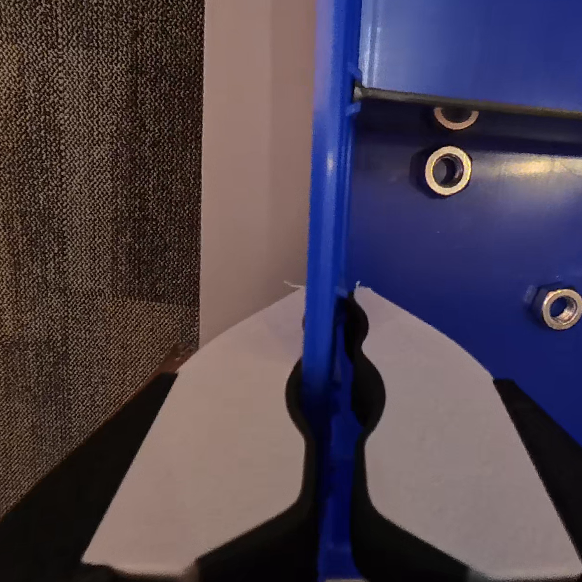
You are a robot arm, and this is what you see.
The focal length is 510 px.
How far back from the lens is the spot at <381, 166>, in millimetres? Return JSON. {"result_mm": 183}
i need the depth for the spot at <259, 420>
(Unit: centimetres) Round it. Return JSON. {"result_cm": 8}
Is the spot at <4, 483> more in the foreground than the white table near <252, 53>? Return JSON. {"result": false}
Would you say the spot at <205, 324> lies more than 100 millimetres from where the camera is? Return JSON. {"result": true}
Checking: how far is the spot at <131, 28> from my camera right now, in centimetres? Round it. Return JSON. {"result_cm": 89}
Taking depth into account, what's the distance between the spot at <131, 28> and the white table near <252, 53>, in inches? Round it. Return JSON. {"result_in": 32}
